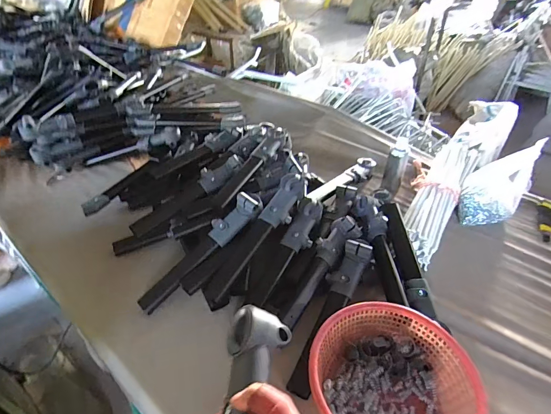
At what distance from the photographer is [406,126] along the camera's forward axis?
6.911 feet

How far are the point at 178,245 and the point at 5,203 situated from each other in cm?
66.5

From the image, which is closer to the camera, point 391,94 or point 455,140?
point 455,140

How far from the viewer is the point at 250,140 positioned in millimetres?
1201

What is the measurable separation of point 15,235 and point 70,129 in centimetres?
41.4

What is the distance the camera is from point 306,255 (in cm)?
87.7

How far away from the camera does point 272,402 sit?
0.347 m

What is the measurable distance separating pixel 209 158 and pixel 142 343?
64.5 cm

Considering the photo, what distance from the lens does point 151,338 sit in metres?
0.767

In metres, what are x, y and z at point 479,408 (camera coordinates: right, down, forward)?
(0.358, 0.353, 0.603)

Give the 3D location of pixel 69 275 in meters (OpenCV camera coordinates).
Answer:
(-0.528, 0.176, 0.883)

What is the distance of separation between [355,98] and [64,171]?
1705 mm

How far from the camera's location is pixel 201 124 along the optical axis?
1.340m

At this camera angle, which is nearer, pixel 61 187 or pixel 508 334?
pixel 508 334

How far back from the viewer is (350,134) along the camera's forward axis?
144.1 centimetres

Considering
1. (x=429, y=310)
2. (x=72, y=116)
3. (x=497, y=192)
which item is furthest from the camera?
(x=72, y=116)

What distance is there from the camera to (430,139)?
1981 millimetres

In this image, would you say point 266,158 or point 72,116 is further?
point 72,116

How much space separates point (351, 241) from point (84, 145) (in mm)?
1047

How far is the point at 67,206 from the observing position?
109.5cm

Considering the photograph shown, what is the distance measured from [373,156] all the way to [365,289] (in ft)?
1.978

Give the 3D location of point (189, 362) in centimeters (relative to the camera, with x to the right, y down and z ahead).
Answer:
(-18.9, 34.1, 75.7)

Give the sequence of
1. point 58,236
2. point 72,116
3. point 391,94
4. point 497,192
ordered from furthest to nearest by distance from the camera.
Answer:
point 391,94
point 72,116
point 497,192
point 58,236
